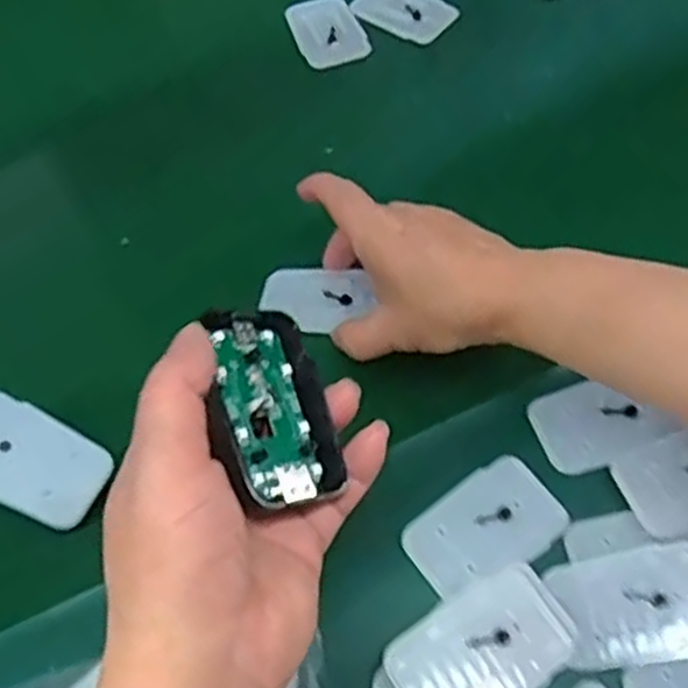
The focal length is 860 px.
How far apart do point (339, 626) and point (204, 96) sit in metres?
0.622

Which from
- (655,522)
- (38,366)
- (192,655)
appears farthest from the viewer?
(38,366)

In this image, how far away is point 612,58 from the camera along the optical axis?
24.79 inches

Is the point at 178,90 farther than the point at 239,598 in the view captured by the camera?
Yes

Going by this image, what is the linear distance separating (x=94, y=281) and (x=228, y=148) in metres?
0.185

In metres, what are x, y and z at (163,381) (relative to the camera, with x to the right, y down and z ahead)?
(-0.054, 0.011, 0.258)

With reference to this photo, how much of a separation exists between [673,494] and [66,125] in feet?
2.253

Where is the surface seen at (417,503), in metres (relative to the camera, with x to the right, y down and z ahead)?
(0.034, 0.074, 0.395)

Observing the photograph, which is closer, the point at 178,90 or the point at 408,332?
the point at 408,332

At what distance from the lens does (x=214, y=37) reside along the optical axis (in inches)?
33.35

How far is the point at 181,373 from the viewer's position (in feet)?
0.855

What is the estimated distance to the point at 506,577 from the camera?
35.9cm

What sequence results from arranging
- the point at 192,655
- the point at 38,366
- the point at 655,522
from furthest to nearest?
the point at 38,366, the point at 655,522, the point at 192,655

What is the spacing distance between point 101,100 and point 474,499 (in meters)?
0.627

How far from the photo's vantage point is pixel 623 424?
412mm

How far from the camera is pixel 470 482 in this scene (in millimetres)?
400

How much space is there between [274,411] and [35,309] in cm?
60.3

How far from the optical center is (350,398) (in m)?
0.309

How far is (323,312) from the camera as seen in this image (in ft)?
1.525

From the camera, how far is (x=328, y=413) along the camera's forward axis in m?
0.305

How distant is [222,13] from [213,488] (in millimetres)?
697

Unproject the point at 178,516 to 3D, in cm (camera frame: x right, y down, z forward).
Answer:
(-4.5, 4.7, 23.3)

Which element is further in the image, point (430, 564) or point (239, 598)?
point (430, 564)
